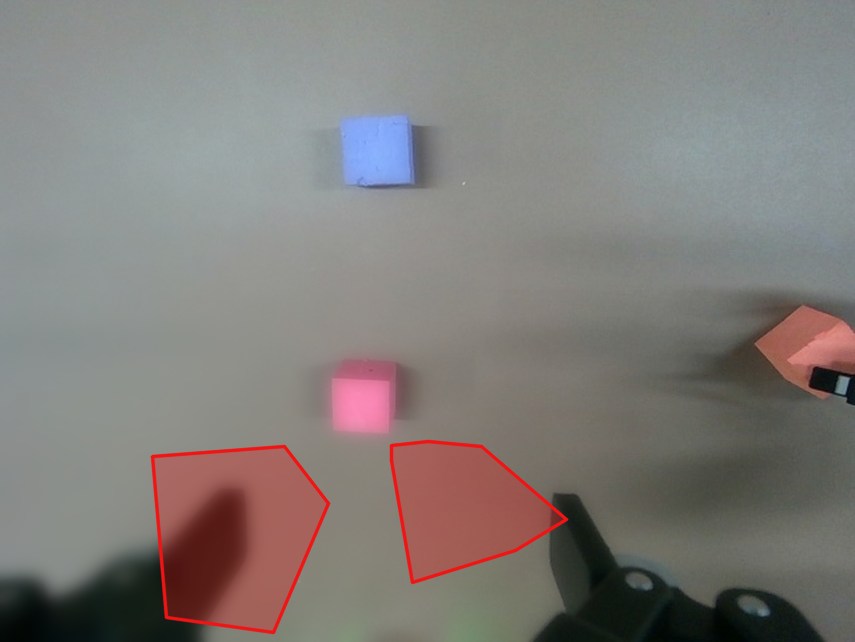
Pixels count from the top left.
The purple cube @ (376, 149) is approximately 0.065 m in width.
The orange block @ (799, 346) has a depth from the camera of 0.500 m.
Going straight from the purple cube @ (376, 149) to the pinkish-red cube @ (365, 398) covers 0.243 m.
